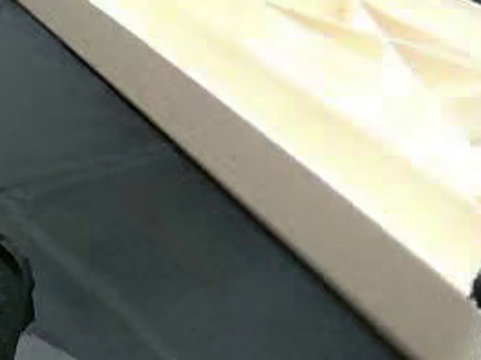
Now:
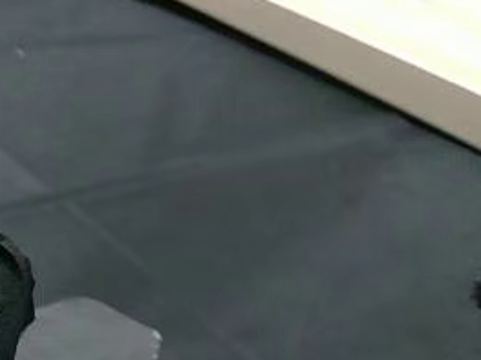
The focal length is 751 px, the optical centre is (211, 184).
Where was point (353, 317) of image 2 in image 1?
[338, 343]
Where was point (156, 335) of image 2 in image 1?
out of view
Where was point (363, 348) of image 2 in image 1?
out of view
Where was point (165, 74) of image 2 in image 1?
hidden
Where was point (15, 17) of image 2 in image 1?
out of view
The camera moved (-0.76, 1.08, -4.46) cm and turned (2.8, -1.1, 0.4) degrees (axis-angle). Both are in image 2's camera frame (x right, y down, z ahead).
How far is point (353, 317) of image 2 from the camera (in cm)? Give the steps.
Same point in image 1: (338, 343)
Lens distortion: small
With the camera's turn undone = (338, 343) rotated by (-2.8, 1.1, -0.4) degrees = (356, 381)
Shift in y = 381 - 317 = 64 px
Pixels from centre = 381 - 184 = 197 px
Depth = (focal length * move down - pixels from centre * move ahead) / shift = (751 * 1.08 - 197 * (-4.46)) / 64 = (811.08 - (-878.62)) / 64 = 1689.7 / 64 = 26.4 cm
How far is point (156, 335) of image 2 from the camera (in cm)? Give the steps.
Same point in image 1: out of view, so can't triangulate
Depth by eye ~ 23.3 cm
